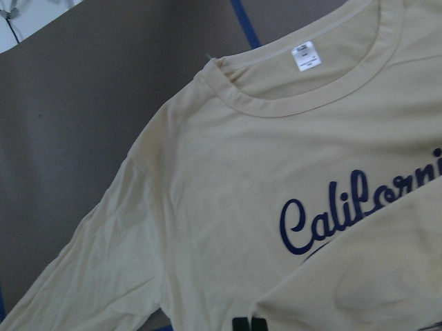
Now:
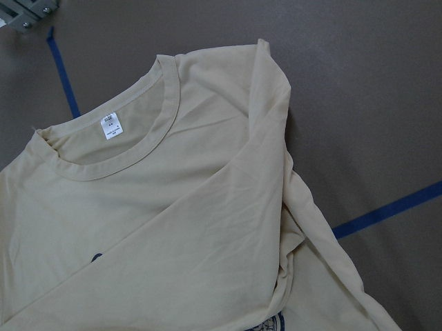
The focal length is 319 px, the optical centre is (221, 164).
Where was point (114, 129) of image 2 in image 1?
[310, 61]
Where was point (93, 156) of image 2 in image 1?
[283, 90]
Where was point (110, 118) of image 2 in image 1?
[304, 47]
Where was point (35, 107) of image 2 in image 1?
[202, 36]
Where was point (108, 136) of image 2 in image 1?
[301, 68]
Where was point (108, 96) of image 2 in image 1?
[300, 23]
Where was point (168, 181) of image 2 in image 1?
[388, 117]
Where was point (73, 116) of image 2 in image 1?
[251, 46]
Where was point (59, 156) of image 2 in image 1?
[238, 90]
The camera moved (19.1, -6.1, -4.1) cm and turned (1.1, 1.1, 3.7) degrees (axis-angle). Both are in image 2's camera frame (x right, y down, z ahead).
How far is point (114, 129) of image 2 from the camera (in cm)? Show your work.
In image 1: (310, 61)
Lens distortion: small
With the camera's turn undone = (310, 61) rotated by (-1.1, -1.1, -3.7) degrees = (296, 63)
Shift in x = 296 − 114 = 182 px
Pixels from centre = 296 − 221 = 75 px
Depth = (focal length × move right − pixels from centre × move ahead) ÷ shift = (319 × 19.1 − 75 × (-4.1)) ÷ 182 = (6092.9 − (-307.5)) ÷ 182 = 6400.4 ÷ 182 = 35.2 cm
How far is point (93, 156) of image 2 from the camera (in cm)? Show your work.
In image 1: (283, 90)
Lens distortion: small
With the camera's turn undone = (283, 90) rotated by (-1.1, -1.1, -3.7) degrees = (272, 93)
Shift in x = 272 − 93 = 179 px
Pixels from centre = 272 − 221 = 51 px
Depth = (focal length × move right − pixels from centre × move ahead) ÷ shift = (319 × 19.1 − 51 × (-4.1)) ÷ 179 = (6092.9 − (-209.1)) ÷ 179 = 6302 ÷ 179 = 35.2 cm
